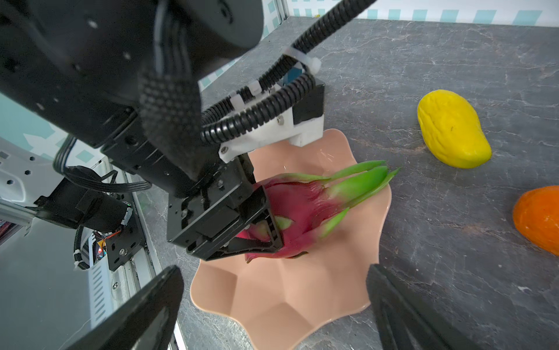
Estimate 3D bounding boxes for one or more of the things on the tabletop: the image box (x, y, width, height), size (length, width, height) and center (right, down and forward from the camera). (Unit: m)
- yellow mango: [418, 90, 74, 79]; [0.106, 0.050, 0.050]; [0.220, -0.051, 0.262] m

